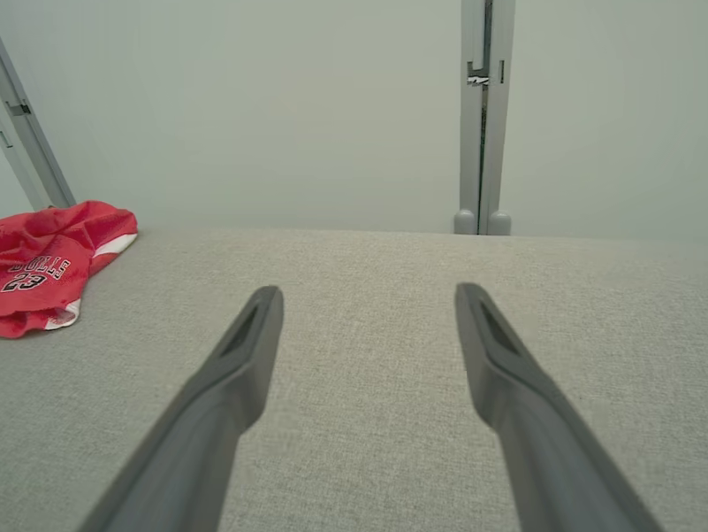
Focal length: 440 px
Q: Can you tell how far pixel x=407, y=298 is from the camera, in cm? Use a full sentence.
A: Pixel x=407, y=298 lies at roughly 39.6 cm from the camera.
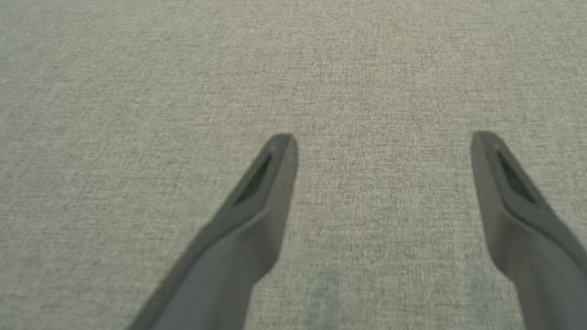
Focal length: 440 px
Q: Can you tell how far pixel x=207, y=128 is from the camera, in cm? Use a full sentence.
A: Pixel x=207, y=128 lies at roughly 19.5 cm from the camera.
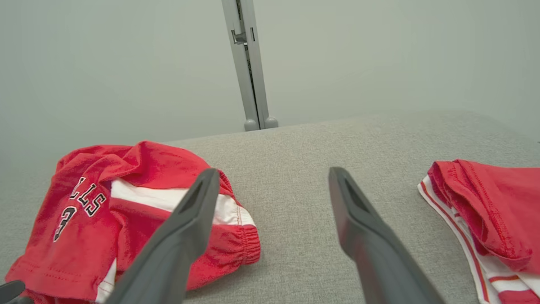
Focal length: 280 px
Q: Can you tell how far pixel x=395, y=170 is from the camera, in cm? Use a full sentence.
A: Pixel x=395, y=170 lies at roughly 36.0 cm from the camera.
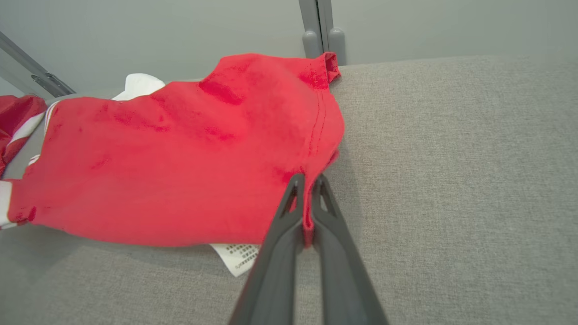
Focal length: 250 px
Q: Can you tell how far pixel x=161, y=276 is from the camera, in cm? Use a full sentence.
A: Pixel x=161, y=276 lies at roughly 21.3 cm from the camera.
